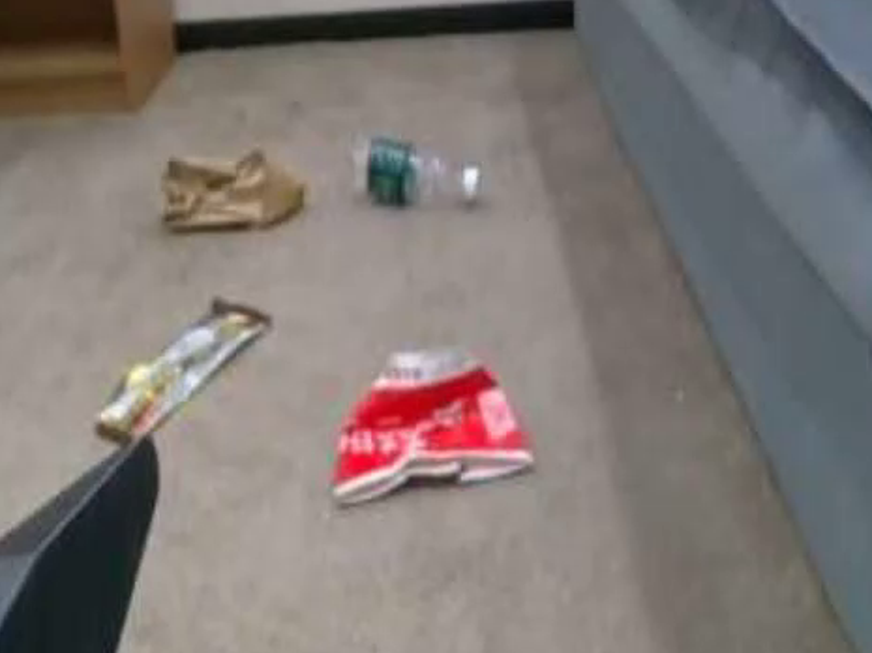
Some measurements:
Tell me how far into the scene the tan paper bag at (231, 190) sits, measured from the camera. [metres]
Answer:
1.164 m
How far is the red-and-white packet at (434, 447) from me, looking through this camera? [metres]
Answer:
0.763 m
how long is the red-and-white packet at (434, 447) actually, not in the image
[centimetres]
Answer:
14.8 cm
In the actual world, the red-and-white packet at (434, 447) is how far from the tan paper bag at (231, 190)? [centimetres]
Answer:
51.4 cm
